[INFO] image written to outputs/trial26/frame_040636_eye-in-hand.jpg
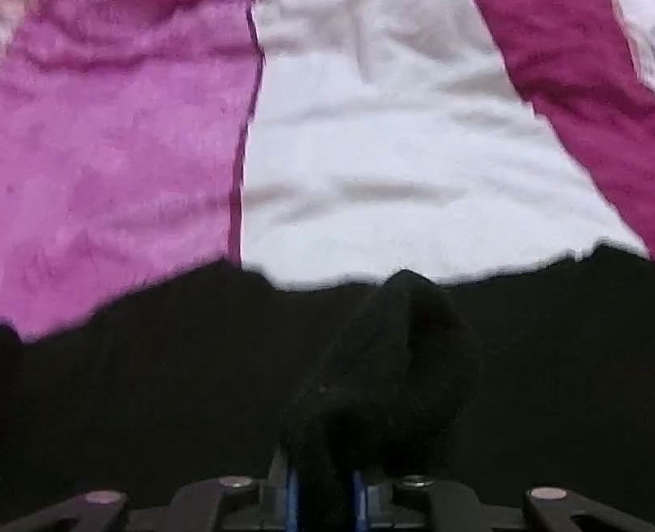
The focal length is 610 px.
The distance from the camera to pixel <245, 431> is 10 inches.
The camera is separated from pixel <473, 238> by 16 inches.
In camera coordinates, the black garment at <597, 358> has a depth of 11 inches.
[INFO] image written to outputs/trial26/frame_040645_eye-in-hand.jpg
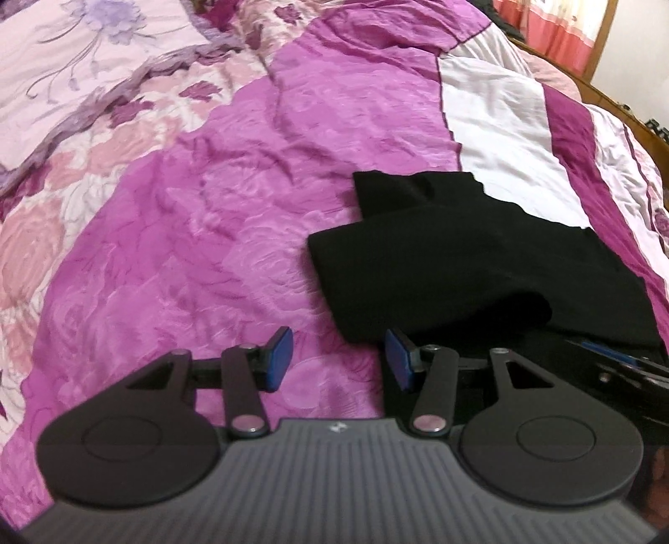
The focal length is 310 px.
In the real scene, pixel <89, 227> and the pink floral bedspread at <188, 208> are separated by 4 inches, point to point.
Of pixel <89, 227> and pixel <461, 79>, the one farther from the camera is pixel <461, 79>.
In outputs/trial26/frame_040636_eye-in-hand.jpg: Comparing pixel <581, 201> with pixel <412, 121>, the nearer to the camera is pixel <581, 201>.
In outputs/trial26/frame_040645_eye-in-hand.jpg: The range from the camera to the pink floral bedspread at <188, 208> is 10 inches.
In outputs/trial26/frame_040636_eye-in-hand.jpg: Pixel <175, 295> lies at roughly 13 inches from the camera.
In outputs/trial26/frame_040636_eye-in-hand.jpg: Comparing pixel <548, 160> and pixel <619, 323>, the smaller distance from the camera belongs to pixel <619, 323>.
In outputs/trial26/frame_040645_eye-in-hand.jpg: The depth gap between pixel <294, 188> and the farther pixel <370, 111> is 8 inches.
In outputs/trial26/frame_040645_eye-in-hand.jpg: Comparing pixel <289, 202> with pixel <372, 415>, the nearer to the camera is pixel <372, 415>.
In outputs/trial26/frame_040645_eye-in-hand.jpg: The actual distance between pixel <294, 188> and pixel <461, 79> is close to 26 inches.
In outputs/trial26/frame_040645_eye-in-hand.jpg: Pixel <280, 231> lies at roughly 10 inches from the camera.
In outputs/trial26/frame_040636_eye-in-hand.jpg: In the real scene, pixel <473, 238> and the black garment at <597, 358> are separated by 6 inches, point to point.
